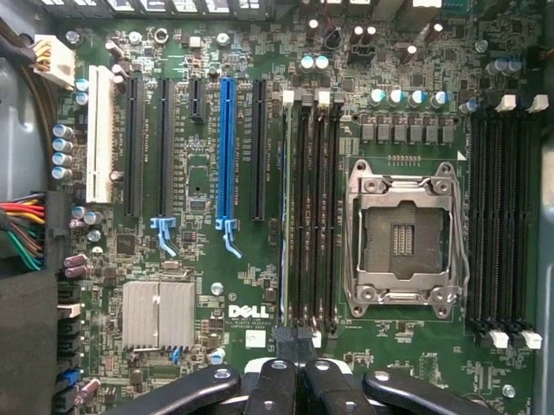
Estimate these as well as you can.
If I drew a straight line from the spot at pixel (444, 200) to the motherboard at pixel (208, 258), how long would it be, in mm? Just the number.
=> 159
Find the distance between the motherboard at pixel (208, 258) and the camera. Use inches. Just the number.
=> 8.9
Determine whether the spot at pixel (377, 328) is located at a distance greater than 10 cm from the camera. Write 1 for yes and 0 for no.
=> 1
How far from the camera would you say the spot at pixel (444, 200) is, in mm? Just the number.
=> 219
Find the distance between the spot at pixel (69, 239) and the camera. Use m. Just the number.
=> 0.225
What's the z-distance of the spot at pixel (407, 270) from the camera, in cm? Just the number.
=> 22.4
